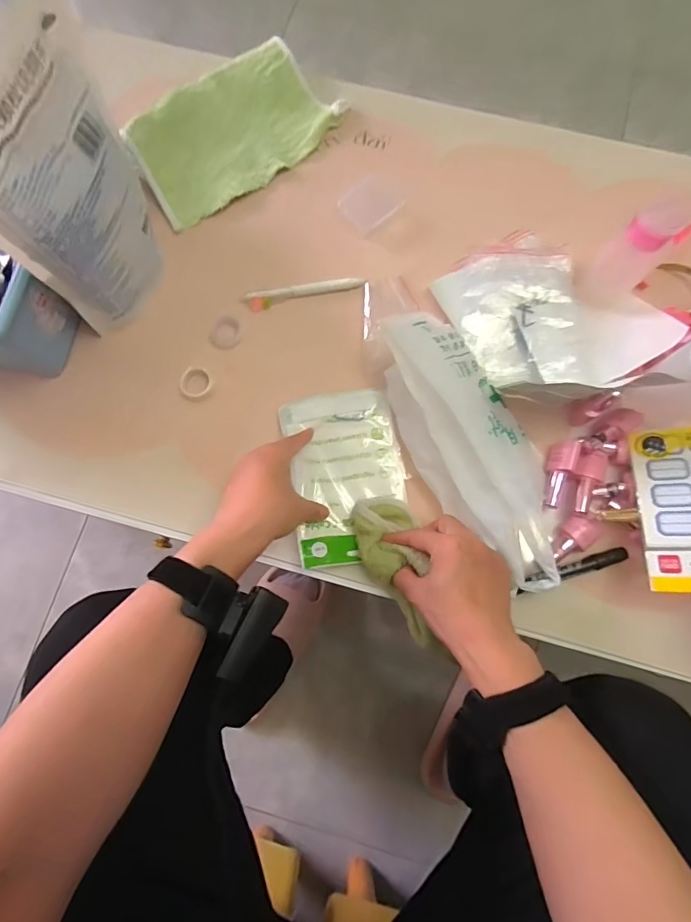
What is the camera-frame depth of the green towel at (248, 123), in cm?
55.0
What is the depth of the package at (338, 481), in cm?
46.4
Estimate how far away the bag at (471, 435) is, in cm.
44.7
